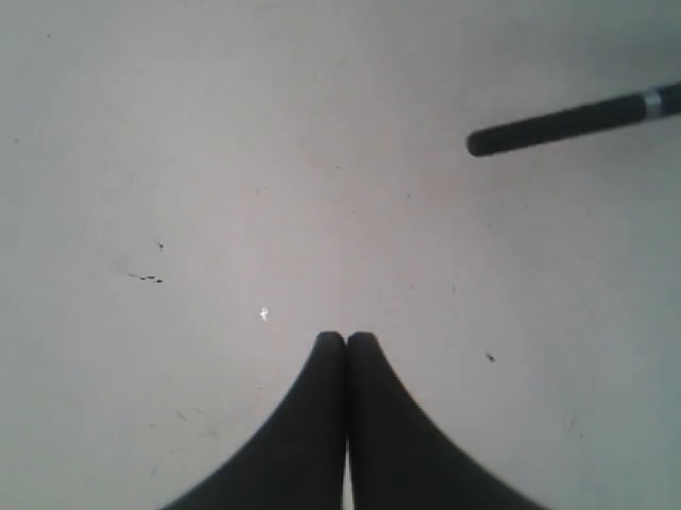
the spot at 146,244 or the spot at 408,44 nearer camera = The spot at 408,44.
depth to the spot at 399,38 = 18 cm.
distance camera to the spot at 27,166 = 21 cm.
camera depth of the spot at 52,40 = 19 cm.
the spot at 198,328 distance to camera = 23 cm.
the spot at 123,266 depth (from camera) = 22 cm.
